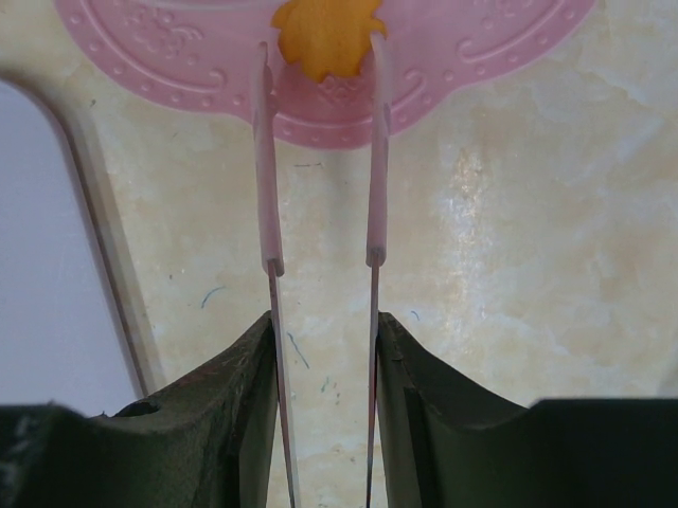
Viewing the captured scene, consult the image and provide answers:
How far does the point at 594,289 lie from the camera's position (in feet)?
0.757

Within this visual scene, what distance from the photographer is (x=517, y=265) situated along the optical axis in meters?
0.229

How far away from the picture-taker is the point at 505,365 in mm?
247

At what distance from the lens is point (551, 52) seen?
7.79 inches

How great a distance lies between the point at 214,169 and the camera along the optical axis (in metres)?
0.222

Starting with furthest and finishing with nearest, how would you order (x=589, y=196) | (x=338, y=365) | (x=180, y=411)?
(x=338, y=365) > (x=589, y=196) > (x=180, y=411)

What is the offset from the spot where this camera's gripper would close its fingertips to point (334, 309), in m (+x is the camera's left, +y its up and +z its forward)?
(0.000, -0.008, 0.093)

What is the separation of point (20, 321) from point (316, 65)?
212 millimetres

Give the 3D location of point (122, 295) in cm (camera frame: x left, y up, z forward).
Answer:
(11.6, -2.2, 24.5)

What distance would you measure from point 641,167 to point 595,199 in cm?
2.4

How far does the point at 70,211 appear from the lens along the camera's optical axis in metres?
0.231

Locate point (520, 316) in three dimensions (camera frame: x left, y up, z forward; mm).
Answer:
(-95, -33, 237)

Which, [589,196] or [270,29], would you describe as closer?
[270,29]

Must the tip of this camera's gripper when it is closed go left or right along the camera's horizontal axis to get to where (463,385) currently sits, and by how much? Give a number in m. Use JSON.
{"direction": "right", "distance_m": 0.026}

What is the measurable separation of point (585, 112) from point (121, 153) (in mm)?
218

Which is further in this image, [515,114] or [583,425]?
[515,114]

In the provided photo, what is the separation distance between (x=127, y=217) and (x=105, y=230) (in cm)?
1.4

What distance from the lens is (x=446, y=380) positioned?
0.088 meters

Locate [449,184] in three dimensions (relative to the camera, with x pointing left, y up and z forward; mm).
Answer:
(-53, 33, 218)

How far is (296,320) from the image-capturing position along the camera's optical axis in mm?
244

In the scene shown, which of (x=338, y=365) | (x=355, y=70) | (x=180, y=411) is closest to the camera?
(x=180, y=411)

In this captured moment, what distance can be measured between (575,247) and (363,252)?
0.105 m

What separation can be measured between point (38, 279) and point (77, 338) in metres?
0.038

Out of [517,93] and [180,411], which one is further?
[517,93]

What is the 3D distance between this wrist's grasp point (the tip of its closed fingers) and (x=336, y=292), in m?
0.089

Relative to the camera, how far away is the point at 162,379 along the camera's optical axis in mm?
261

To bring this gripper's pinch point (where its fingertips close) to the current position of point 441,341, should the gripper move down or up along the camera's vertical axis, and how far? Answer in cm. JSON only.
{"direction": "down", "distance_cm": 2.5}
